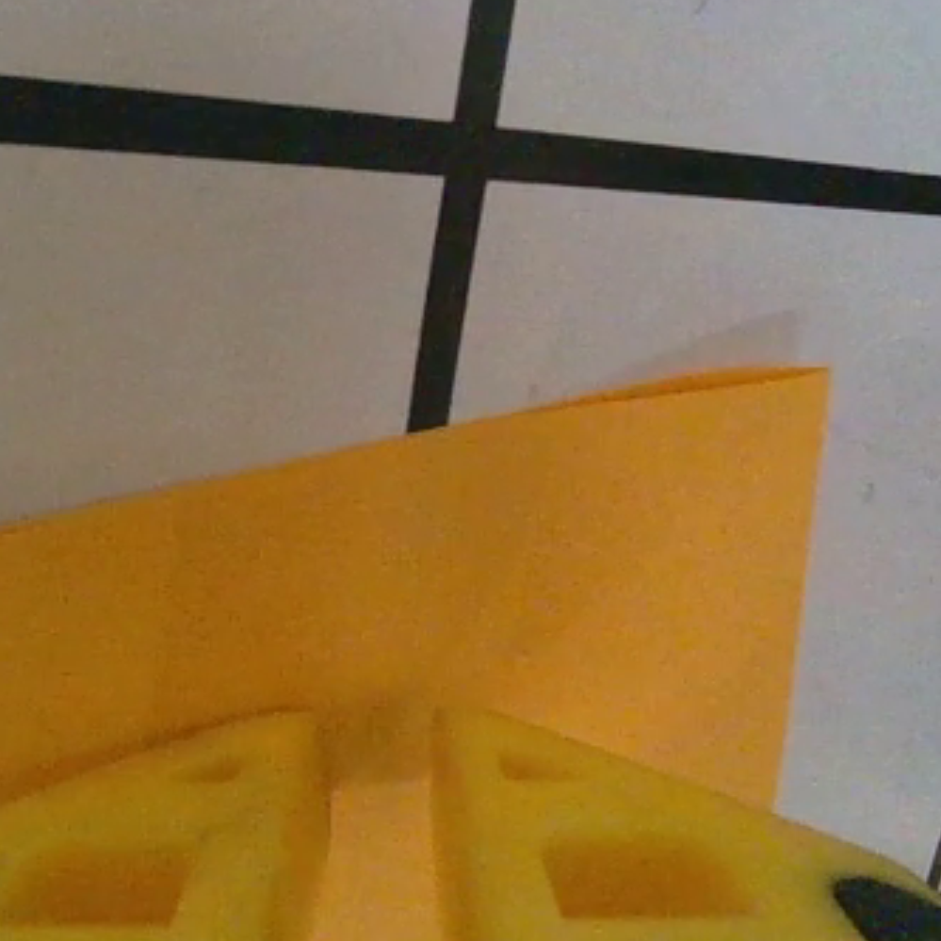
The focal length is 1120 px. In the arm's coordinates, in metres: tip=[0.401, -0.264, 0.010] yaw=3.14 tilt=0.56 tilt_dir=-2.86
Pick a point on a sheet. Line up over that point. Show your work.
Sheet: pixel (300, 572)
Going straight down, the gripper lands at: (365, 758)
Error right in the picture ~ -0.005 m
Error up in the picture ~ 0.019 m
Picture right, in the arm's axes = (cos(yaw), sin(yaw)) = (cos(3.14), sin(3.14)) = (-1.000, 0.002)
Picture up, in the arm's axes = (-sin(yaw), cos(yaw)) = (-0.002, -1.000)
Move = error right * picture right + error up * picture up = -0.005 * (-1.000, 0.002) + 0.019 * (-0.002, -1.000) = (0.005, -0.019) m
Target = tip + move = (0.401, -0.264) + (0.005, -0.019) = (0.406, -0.283) m
Distance to move = sqrt(0.005**2 + (-0.019)**2) = 0.01965 m
Already lined up (within 0.02 m)? 0.01965 < 0.02, so yes
